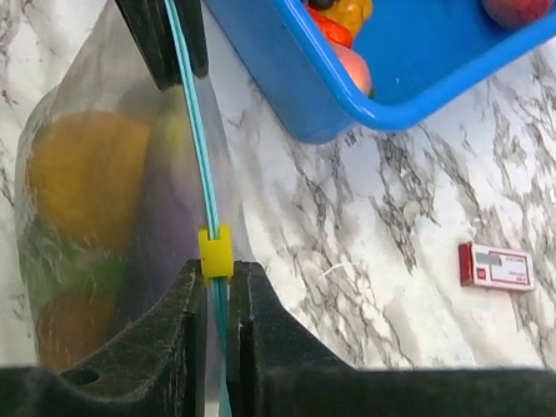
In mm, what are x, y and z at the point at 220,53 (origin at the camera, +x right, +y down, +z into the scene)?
(-50, -133, 460)

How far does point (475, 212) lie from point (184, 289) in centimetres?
45.3

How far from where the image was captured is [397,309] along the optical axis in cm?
45.9

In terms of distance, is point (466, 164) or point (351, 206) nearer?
point (351, 206)

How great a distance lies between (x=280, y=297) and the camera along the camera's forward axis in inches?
16.61

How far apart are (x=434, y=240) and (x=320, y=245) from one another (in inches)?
4.48

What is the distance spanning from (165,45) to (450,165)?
0.440m

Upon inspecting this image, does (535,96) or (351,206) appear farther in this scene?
(535,96)

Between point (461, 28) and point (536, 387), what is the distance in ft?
1.963

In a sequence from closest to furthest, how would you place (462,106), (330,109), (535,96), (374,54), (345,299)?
(330,109), (345,299), (374,54), (462,106), (535,96)

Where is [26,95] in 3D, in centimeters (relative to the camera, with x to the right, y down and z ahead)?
(-18.6, -8.4, 38.8)

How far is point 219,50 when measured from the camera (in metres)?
0.460

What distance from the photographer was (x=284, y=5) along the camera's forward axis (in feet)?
1.117

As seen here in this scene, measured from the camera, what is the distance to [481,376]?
0.113ft

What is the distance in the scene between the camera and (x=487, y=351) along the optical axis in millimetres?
482

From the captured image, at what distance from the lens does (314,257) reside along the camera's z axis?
0.442 metres

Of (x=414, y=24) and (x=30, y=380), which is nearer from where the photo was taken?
(x=30, y=380)

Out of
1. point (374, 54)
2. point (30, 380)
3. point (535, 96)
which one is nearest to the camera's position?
point (30, 380)

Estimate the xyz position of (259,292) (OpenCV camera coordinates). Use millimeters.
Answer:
(-4, 18, 114)

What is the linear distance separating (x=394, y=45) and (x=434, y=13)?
7.2cm

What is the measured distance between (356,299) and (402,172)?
0.421ft

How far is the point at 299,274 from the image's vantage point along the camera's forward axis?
43.3 centimetres

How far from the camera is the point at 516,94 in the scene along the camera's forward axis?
0.587 m
